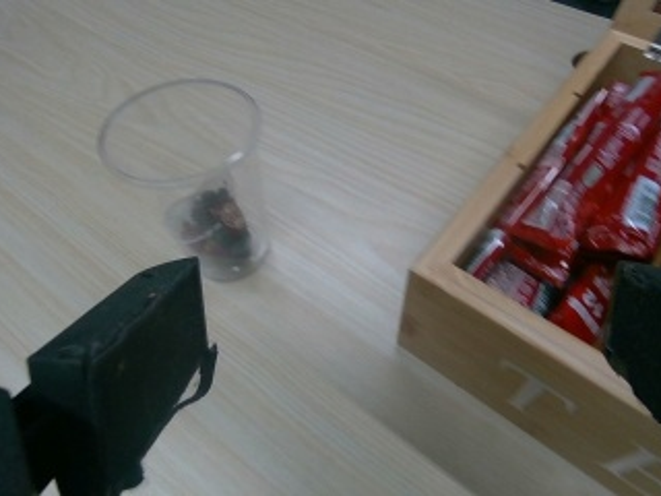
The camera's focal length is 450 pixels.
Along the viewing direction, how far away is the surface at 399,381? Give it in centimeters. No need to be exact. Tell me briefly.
The depth of the surface at 399,381 is 23cm.

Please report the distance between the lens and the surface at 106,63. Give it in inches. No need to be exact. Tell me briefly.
The surface at 106,63 lies at roughly 16in from the camera.

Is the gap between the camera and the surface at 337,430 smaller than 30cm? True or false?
true

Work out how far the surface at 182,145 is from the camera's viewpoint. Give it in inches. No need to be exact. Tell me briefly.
The range from the camera to the surface at 182,145 is 10in.

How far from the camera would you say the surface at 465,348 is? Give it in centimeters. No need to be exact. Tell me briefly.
The surface at 465,348 sits 19cm from the camera.

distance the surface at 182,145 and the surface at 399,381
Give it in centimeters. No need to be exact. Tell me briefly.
The actual distance between the surface at 182,145 and the surface at 399,381 is close to 17cm.

